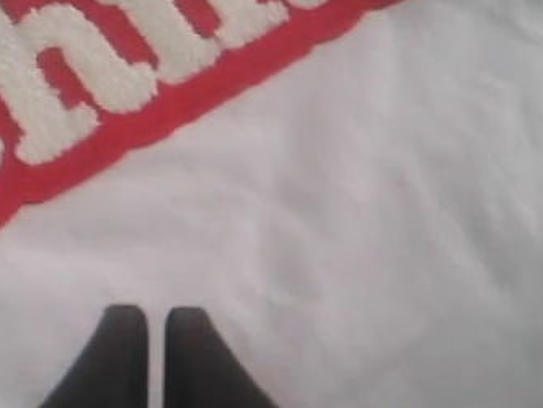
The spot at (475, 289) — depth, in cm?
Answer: I'd say 25.4 cm.
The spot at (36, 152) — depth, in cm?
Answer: I'd say 23.2 cm.
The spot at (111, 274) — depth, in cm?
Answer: I'd say 22.5 cm.
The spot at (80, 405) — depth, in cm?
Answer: I'd say 8.4 cm.
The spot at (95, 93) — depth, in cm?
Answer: I'd say 24.3 cm.
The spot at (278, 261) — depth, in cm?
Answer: I'd say 24.0 cm.
